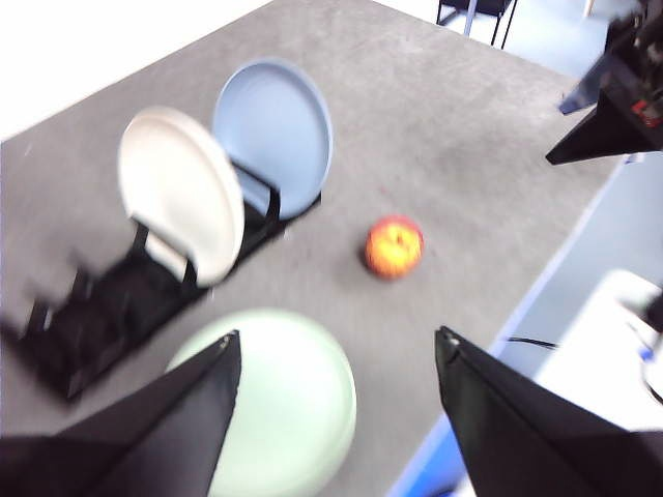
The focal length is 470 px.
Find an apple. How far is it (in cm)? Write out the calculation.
Pixel: (395, 240)
Edge pixels: (366, 246), (423, 246)
Apparent span = 423 - 366 = 57 px
True span ~ 6.8 cm
Depth = focal length * true span / apparent span = 470 * 6.8 / 57 = 56.1 cm
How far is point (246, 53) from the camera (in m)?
0.93
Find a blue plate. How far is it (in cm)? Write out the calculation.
Pixel: (272, 124)
Edge pixels: (233, 74), (323, 182)
Apparent span = sqrt((323 - 233)**2 + (182 - 74)**2) = 141 px
True span ~ 18.5 cm
Depth = focal length * true span / apparent span = 470 * 18.5 / 141 = 61.7 cm
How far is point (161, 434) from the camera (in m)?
0.09
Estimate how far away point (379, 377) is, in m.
0.52
